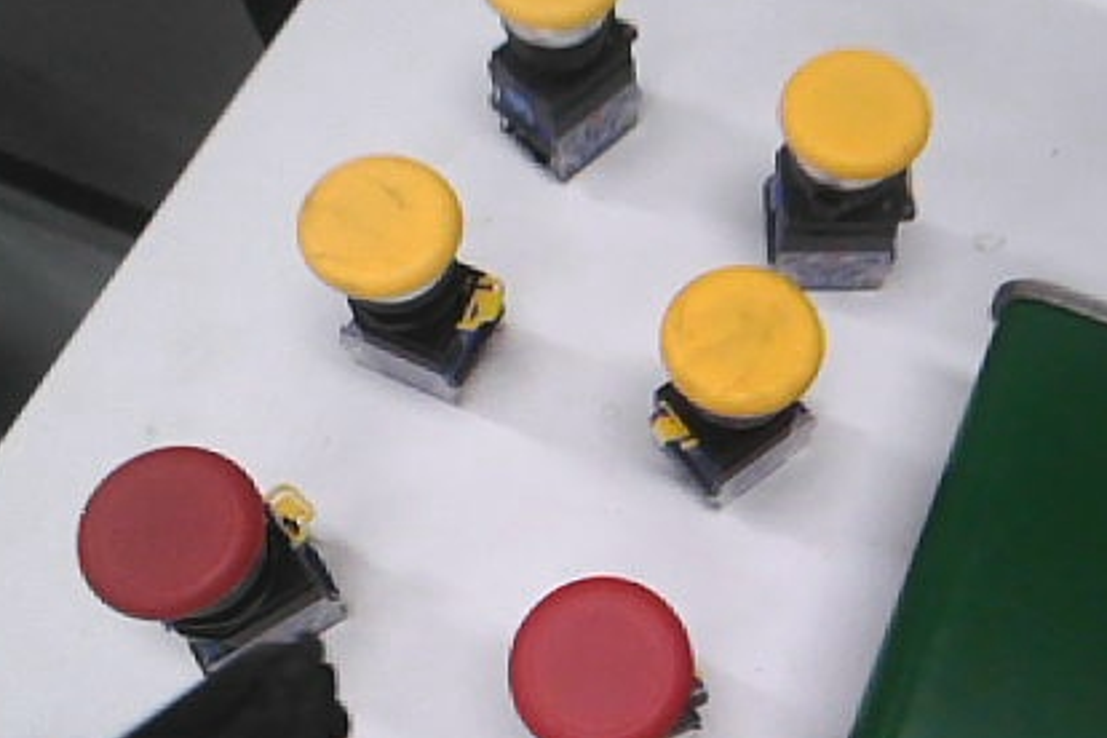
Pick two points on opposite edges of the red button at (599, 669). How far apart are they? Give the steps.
Actual size ≈ 3.8 cm
Edges: (513, 699), (688, 640)
Apparent size = √((688 - 513)² + (699 - 640)²) = 185 px
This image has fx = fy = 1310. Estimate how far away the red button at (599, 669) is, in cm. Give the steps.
Distance = focal length × actual size / apparent size = 1310 × 3.8 / 185 = 26.9 cm
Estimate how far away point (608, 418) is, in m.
0.368
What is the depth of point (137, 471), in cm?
28.1
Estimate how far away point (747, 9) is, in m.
0.423
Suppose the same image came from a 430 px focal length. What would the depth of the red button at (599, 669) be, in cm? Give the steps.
Distance = focal length × actual size / apparent size = 430 × 3.8 / 185 = 8.8 cm
